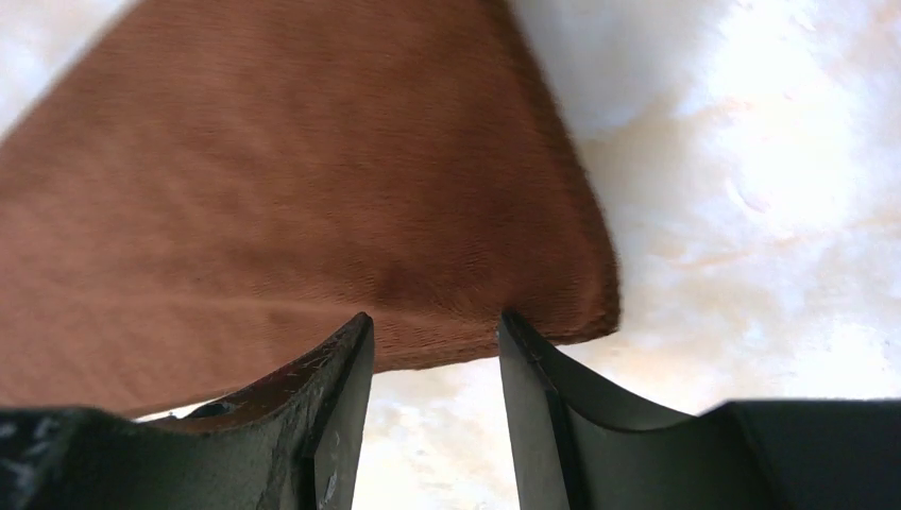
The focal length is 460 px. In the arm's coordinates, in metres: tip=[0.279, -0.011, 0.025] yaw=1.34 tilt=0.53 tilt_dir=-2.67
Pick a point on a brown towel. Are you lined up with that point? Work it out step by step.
Brown towel: pixel (289, 165)
Going straight down, the gripper lands at: (449, 305)
Error right in the image ≈ -0.057 m
Error up in the image ≈ 0.043 m
Image right, in the arm's axes = (cos(yaw), sin(yaw)) = (cos(1.34), sin(1.34)) = (0.229, 0.973)
Image up, in the arm's axes = (-sin(yaw), cos(yaw)) = (-0.973, 0.229)
Move = error right * image right + error up * image up = -0.057 * (0.229, 0.973) + 0.043 * (-0.973, 0.229) = (-0.055, -0.046) m
New position = tip + move = (0.279, -0.011) + (-0.055, -0.046) = (0.224, -0.057) m
Length of the move = sqrt((-0.055)^2 + (-0.046)^2) = 0.072 m
Lined up (within 0.02 m)? 0.072 >= 0.02, so no
